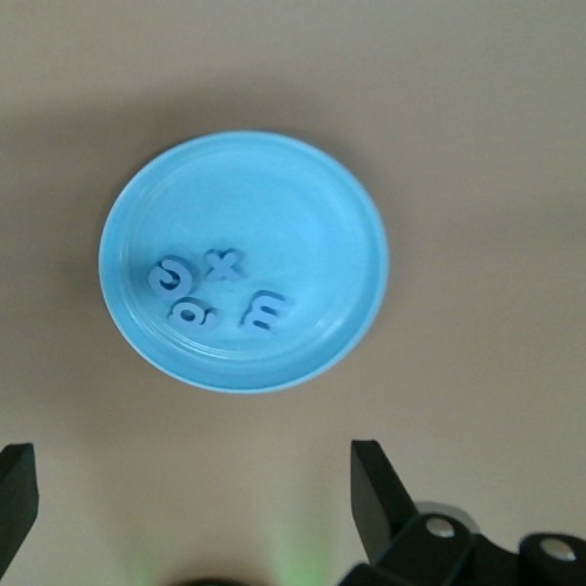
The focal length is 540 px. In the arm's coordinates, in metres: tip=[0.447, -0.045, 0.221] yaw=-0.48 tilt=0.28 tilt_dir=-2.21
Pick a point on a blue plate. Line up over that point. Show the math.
Blue plate: at (245, 250)
Spot straight below the gripper: (224, 218)
Offset right in the image ~ 0.015 m
Offset up in the image ~ -0.024 m
Image right, in the arm's axes = (cos(yaw), sin(yaw)) = (cos(-0.48), sin(-0.48)) = (0.887, -0.462)
Image up, in the arm's axes = (-sin(yaw), cos(yaw)) = (0.462, 0.887)
Move = offset right * image right + offset up * image up = 0.015 * (0.887, -0.462) + (-0.024) * (0.462, 0.887) = (0.002, -0.028) m
Goal = tip + move = (0.447, -0.045) + (0.002, -0.028) = (0.449, -0.073) m
Length of the move = sqrt(0.002**2 + (-0.028)**2) = 0.028 m
Lined up before moving (within 0.02 m)? 0.028 >= 0.02, so no
